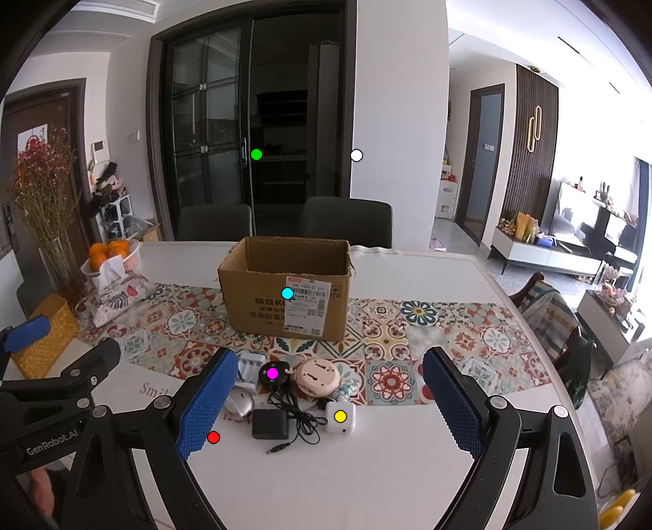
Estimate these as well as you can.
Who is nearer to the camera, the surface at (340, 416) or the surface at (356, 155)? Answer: surface at (340, 416)
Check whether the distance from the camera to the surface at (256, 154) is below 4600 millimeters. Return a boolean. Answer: True
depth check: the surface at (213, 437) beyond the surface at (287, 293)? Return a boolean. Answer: False
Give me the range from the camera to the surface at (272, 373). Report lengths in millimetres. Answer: 386
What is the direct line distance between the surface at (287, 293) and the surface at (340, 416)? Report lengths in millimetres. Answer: 218
